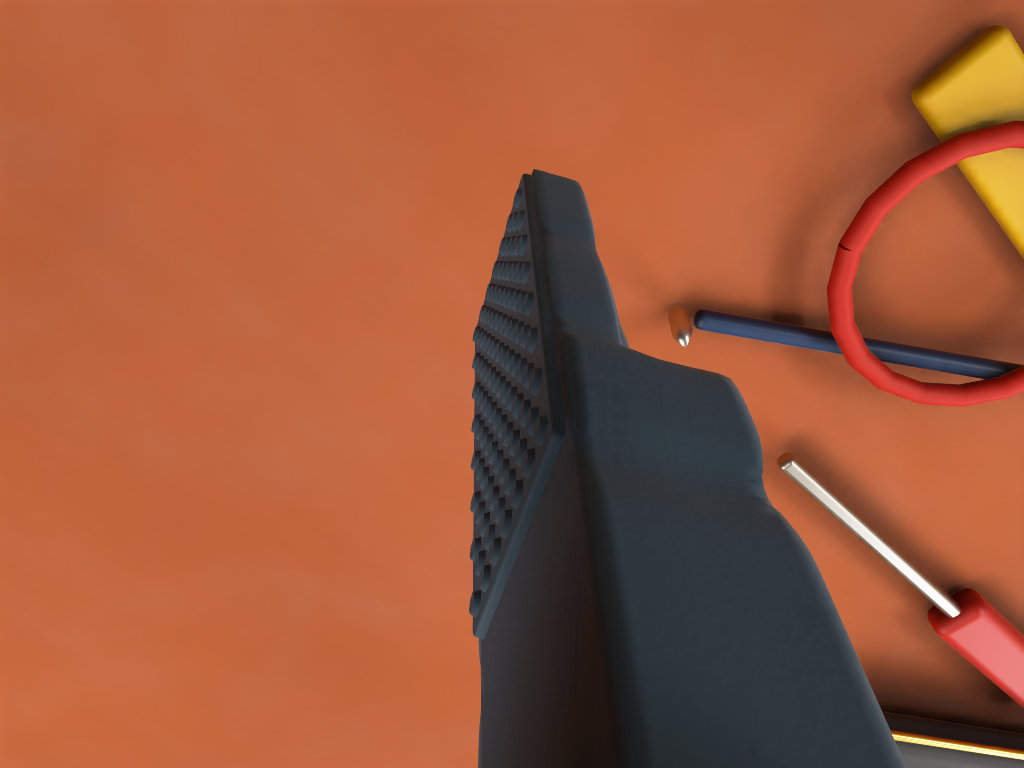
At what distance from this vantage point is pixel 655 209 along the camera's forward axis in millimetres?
243

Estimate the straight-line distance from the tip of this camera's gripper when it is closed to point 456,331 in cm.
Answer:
12.1

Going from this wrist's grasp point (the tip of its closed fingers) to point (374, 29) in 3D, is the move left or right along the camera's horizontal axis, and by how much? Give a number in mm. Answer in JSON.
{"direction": "left", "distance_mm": 31}

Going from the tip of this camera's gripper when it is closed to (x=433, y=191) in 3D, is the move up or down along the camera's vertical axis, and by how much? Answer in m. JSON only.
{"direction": "up", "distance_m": 0.032}

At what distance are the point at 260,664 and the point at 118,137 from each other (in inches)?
8.44

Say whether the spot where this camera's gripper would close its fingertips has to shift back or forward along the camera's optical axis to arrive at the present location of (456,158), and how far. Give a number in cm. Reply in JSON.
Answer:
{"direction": "forward", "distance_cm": 9.0}

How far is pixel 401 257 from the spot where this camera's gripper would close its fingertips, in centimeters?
11.0

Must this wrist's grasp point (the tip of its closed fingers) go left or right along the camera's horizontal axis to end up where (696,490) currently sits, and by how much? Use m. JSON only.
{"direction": "right", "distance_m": 0.019}

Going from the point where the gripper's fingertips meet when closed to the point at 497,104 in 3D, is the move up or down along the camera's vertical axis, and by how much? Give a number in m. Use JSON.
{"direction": "up", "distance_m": 0.052}

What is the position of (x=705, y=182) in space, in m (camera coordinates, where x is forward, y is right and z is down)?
(0.239, 0.054, -0.056)

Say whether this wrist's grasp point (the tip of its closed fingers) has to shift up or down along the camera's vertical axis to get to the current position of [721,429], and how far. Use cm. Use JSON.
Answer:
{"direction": "down", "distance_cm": 2.6}

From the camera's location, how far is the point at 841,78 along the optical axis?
8.84 inches

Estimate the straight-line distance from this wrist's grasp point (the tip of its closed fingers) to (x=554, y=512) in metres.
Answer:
0.074

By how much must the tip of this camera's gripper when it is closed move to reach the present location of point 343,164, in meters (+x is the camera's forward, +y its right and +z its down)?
(0.089, -0.042, -0.038)

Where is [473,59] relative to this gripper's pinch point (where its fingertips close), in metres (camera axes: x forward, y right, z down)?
(0.075, -0.007, -0.061)

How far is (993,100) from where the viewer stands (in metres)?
0.221

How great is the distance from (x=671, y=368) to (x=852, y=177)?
0.178 m

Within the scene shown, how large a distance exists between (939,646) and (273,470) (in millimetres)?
277

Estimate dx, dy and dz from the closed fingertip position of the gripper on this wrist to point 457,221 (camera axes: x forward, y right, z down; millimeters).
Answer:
(100, -12, -24)

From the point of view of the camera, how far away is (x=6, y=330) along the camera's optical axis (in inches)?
10.12
